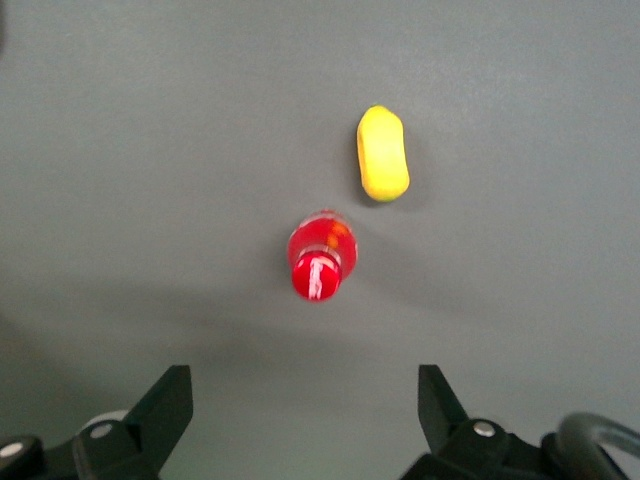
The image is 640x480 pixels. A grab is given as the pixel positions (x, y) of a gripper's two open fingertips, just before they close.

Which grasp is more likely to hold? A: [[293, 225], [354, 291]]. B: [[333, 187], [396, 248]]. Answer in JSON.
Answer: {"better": "A", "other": "misses"}

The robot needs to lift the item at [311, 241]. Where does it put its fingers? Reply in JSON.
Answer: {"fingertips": [[281, 247], [360, 260]]}

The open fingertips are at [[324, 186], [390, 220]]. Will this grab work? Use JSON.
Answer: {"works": false, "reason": "slips"}

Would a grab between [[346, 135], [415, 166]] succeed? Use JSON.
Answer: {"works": true}

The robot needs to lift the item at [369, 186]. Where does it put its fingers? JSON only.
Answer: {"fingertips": [[348, 159], [410, 149]]}

